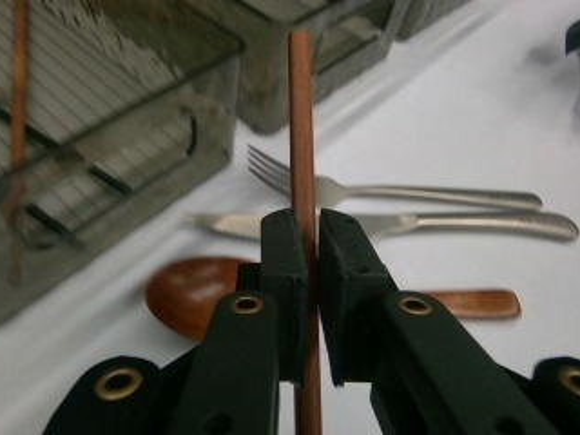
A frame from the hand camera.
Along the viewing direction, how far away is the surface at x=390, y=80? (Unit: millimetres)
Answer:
307 millimetres
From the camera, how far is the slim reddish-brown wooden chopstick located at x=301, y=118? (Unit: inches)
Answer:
4.6 inches
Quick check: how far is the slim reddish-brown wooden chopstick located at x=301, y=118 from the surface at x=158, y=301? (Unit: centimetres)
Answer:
9.7 centimetres
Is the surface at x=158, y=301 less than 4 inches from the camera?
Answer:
no
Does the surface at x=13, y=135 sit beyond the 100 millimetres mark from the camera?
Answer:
yes
